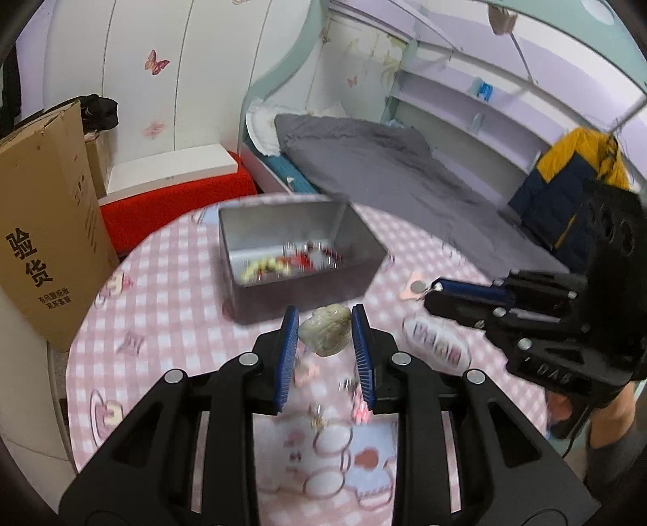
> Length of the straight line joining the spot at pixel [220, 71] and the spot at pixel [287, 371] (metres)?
1.347
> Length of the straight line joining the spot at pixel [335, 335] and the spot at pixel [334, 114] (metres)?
1.628
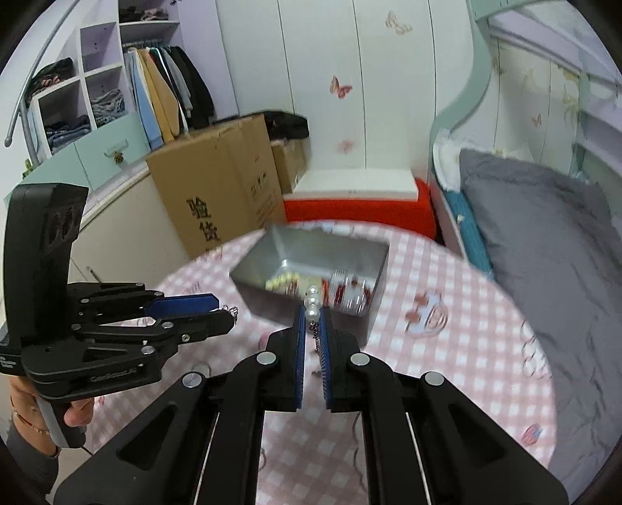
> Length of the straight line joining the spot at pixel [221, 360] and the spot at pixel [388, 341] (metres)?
0.174
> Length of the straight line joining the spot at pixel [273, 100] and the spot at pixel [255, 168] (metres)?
0.619
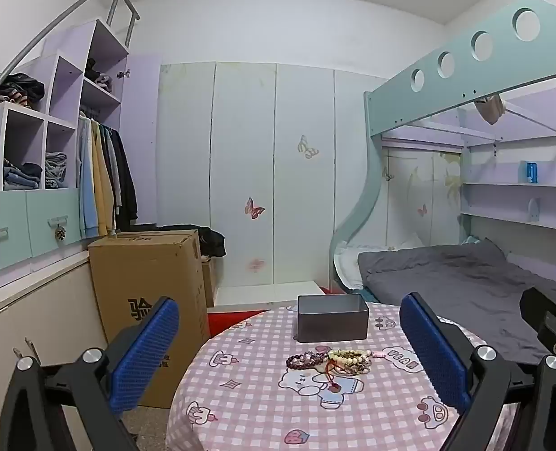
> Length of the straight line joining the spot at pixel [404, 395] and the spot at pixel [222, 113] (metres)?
1.676
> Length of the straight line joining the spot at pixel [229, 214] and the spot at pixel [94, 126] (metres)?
0.947
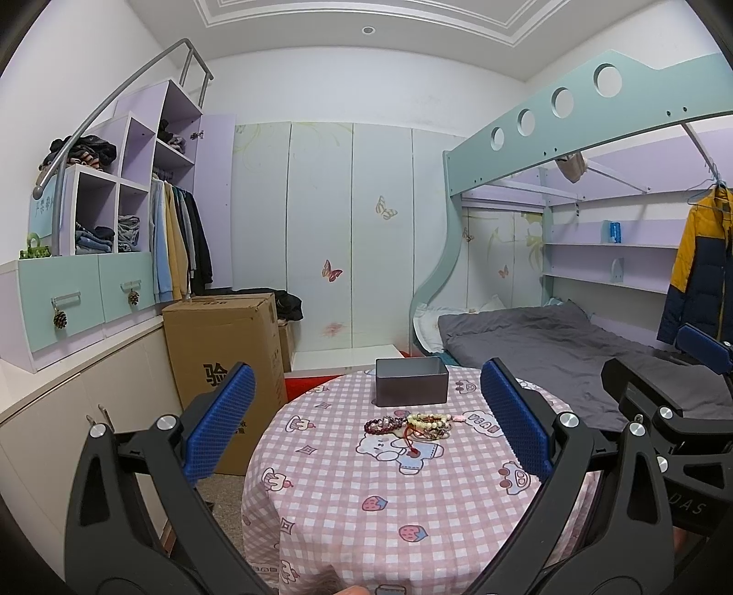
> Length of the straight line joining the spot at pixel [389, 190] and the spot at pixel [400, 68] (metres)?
1.010
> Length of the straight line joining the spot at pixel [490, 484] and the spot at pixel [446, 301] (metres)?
1.595
